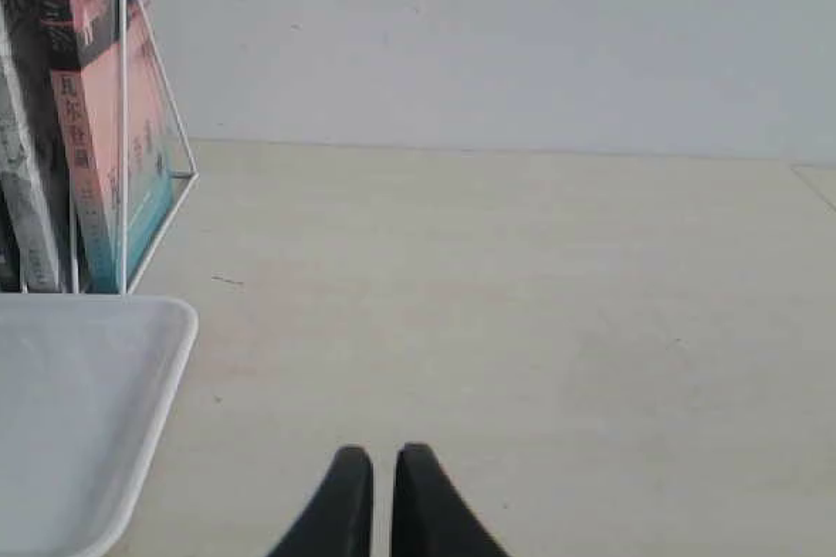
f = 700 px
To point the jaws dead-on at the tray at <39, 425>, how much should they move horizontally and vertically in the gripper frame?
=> Shift 17.5cm left and 10.8cm down.
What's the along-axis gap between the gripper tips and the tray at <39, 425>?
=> Approximately 21.5cm.
